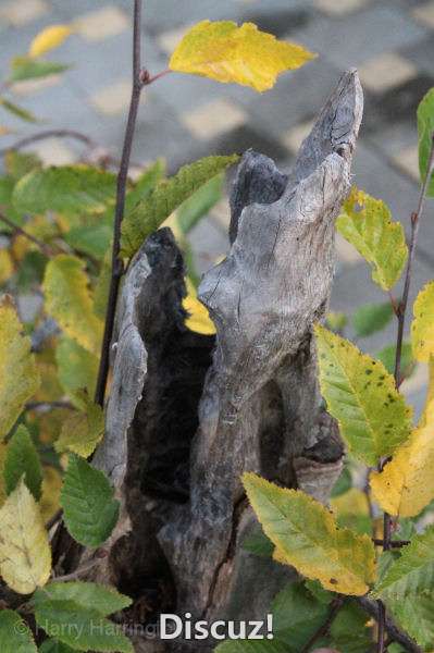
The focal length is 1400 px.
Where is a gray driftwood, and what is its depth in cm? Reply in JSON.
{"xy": [225, 389], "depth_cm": 70.5}
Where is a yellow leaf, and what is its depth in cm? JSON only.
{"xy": [236, 54], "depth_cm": 70.5}
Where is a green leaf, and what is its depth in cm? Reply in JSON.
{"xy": [361, 398], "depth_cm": 66.8}
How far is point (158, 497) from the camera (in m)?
0.802
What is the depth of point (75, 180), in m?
0.879
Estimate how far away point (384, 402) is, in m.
0.668
